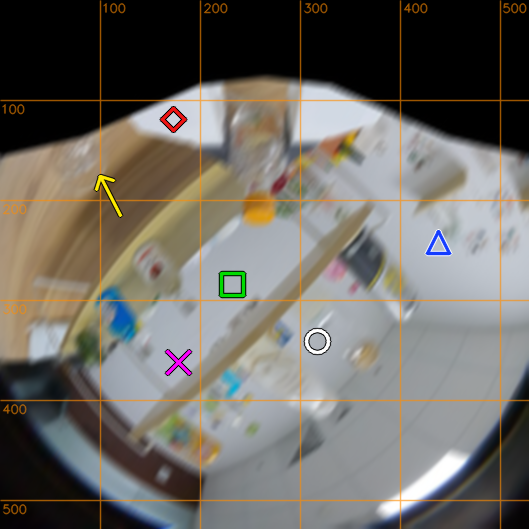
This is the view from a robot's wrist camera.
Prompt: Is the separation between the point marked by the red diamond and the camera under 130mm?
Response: yes

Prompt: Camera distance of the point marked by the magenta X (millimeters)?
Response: 1868mm

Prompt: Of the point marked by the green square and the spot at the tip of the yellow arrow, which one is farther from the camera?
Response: the point marked by the green square

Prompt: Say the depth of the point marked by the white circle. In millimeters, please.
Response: 2016mm

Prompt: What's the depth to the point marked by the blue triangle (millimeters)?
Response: 906mm

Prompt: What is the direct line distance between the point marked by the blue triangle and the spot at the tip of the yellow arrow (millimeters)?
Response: 1448mm

